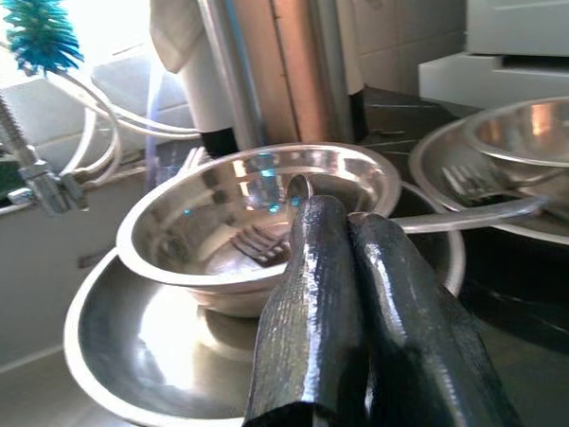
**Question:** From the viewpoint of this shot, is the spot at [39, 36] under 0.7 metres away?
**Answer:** yep

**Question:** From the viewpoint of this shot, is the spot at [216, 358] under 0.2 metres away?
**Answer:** yep

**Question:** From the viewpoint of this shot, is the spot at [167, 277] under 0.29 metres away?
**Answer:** yep

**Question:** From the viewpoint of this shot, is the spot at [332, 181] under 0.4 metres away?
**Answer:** yep

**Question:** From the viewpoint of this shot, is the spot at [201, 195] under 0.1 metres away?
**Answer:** nope

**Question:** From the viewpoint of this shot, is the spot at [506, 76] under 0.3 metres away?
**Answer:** nope

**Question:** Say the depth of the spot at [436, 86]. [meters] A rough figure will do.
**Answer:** 0.52 metres

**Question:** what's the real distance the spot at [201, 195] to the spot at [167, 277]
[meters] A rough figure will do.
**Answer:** 0.08 metres

